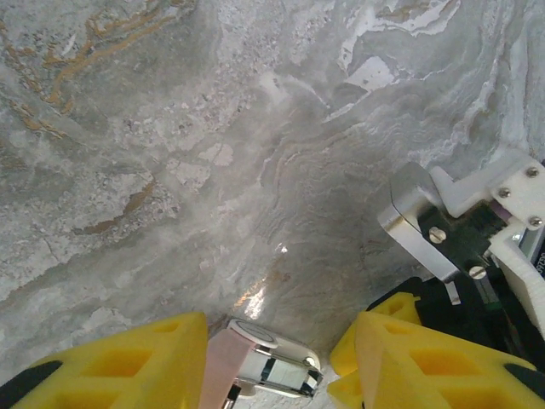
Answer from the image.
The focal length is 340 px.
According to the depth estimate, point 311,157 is 7 inches from the camera.
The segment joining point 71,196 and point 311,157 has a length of 5 inches.
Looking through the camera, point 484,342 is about 5 inches away.
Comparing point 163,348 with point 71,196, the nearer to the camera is point 163,348.
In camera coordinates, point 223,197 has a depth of 7 inches.
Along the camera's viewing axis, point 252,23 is 7 inches out.
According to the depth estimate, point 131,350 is 3 inches from the camera.
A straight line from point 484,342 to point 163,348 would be 5 inches long.
